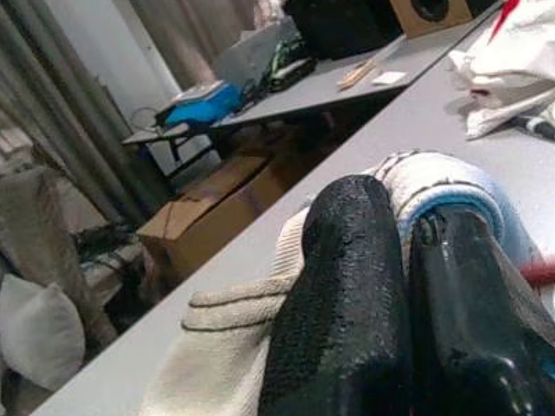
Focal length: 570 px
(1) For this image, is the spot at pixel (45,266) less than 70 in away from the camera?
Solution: yes
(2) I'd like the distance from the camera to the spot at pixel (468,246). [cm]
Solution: 7.3 cm
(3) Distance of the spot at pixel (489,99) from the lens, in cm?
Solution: 70.2 cm
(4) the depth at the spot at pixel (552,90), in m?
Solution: 0.619 m
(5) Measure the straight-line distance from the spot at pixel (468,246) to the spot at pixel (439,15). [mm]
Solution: 1304 mm
